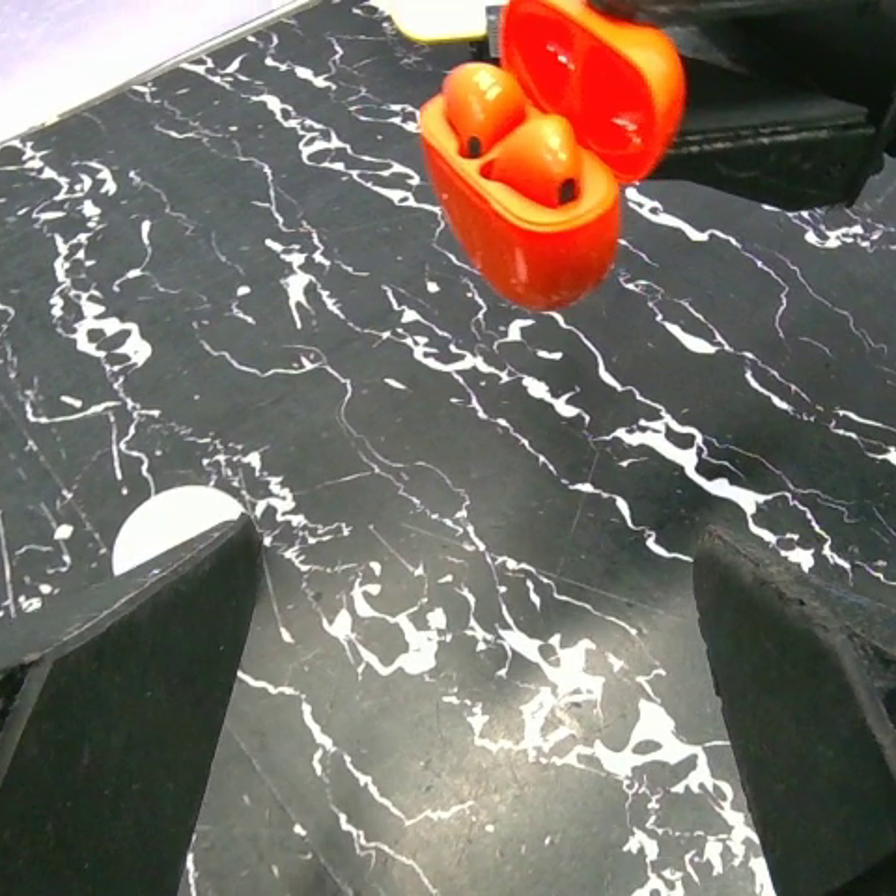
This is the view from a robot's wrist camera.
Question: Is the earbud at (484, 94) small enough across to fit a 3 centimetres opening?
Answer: Yes

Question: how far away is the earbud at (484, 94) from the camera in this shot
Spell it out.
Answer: Thirteen centimetres

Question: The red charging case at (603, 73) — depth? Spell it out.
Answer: Twelve centimetres

